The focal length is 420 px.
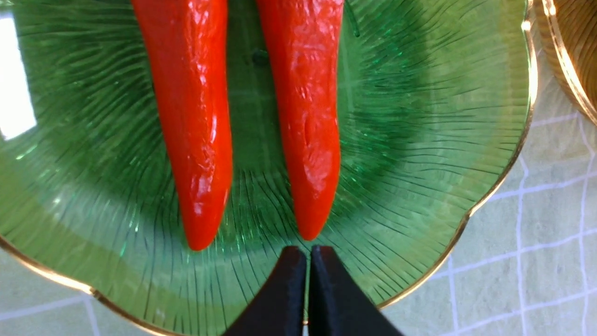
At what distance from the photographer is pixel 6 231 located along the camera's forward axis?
15.2cm

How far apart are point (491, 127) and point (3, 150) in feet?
0.70

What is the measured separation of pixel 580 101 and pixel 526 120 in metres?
0.04

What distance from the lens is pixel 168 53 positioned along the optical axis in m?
0.16

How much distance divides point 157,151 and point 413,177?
0.420 ft

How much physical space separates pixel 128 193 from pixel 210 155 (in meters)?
0.05

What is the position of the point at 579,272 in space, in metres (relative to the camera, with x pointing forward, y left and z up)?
(0.272, -0.180, -0.064)

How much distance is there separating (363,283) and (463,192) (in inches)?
2.61

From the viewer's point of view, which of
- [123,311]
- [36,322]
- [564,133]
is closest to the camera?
[123,311]

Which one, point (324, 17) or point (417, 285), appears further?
point (417, 285)

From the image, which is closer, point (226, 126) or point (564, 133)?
point (226, 126)

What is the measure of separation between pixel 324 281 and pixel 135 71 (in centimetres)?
14.3

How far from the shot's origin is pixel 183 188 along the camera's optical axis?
18.2 cm

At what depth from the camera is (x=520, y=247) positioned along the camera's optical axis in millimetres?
257

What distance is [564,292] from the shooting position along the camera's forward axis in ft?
0.89

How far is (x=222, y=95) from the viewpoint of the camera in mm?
175

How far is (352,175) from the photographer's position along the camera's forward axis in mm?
222

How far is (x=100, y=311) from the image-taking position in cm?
20.1

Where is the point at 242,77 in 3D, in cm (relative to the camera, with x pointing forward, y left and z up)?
(20.1, 2.8, 4.6)

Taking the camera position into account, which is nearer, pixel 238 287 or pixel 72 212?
pixel 72 212

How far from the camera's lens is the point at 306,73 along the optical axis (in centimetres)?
17.6

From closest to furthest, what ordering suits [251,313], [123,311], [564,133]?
[251,313]
[123,311]
[564,133]

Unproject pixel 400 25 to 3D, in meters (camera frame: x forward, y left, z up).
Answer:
(0.215, -0.051, 0.075)
